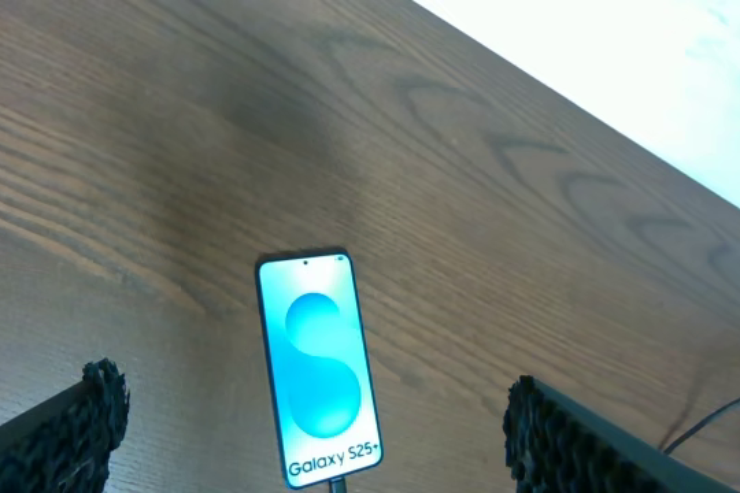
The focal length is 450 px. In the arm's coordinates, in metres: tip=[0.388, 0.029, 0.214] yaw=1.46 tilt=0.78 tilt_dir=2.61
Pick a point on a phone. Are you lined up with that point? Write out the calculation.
Phone: pixel (329, 436)
Spot straight below the gripper: (188, 372)
Gap right in the image ≈ 0.097 m
Gap up in the image ≈ -0.043 m
Image right, in the arm's axes = (cos(yaw), sin(yaw)) = (cos(1.46), sin(1.46)) = (0.111, 0.994)
Image up, in the arm's axes = (-sin(yaw), cos(yaw)) = (-0.994, 0.111)
Move = gap right · image right + gap up · image up = 0.097 · (0.111, 0.994) + (-0.043) · (-0.994, 0.111) = (0.054, 0.092) m
New position = tip + move = (0.388, 0.029) + (0.054, 0.092) = (0.442, 0.121) m
Distance to move = √(0.054² + 0.092²) = 0.107 m
Lined up (within 0.02 m)? 0.107 ≥ 0.02, so no
